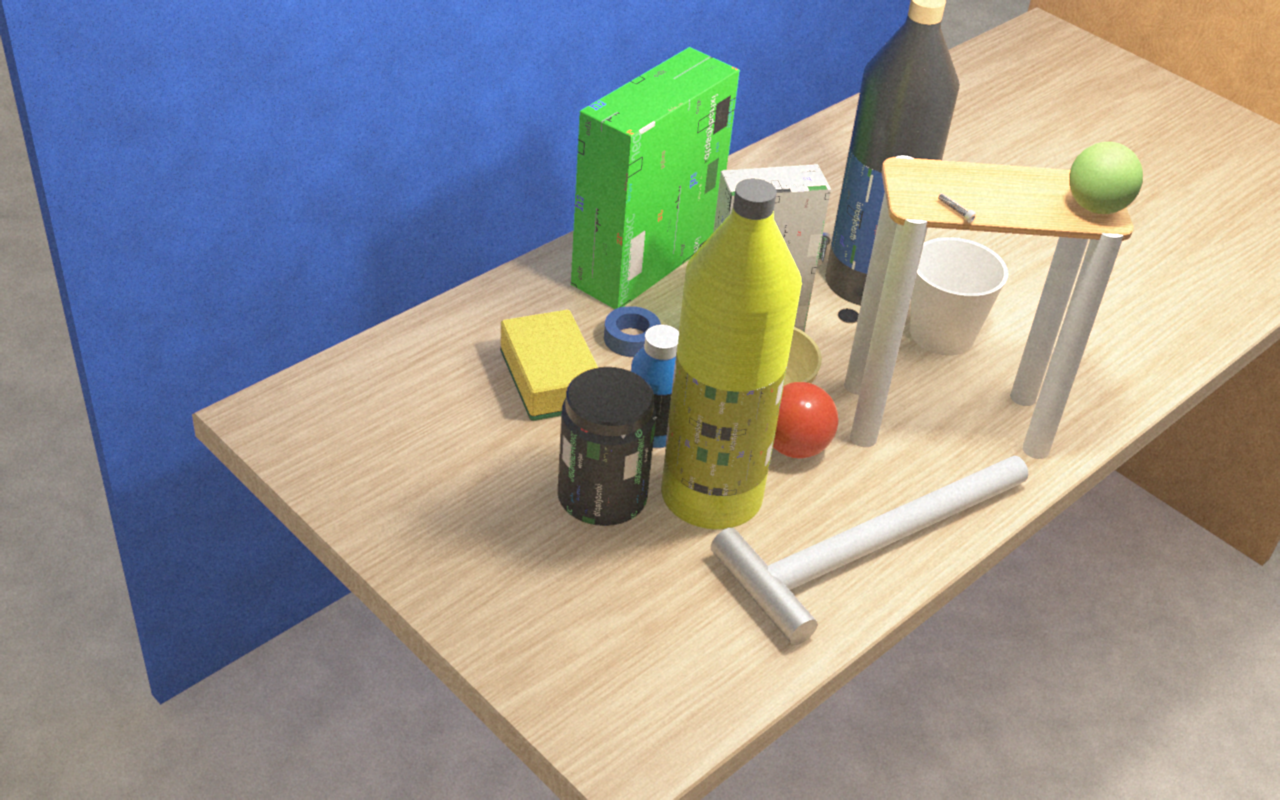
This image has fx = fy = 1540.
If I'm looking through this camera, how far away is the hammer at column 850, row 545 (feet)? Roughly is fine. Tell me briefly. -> Approximately 4ft.
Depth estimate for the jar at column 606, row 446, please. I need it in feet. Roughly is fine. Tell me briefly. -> 4ft from the camera.
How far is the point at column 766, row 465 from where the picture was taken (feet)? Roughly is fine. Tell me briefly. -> Around 4ft.
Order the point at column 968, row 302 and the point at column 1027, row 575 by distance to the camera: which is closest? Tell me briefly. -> The closer one is the point at column 968, row 302.
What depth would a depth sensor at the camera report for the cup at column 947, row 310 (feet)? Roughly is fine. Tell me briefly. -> Roughly 5ft from the viewpoint.
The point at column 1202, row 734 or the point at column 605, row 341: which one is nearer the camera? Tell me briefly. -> The closer one is the point at column 605, row 341.
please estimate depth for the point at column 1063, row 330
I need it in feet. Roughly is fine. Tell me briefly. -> 4ft or so.
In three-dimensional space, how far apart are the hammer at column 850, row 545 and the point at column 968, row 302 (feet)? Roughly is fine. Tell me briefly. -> About 1ft.
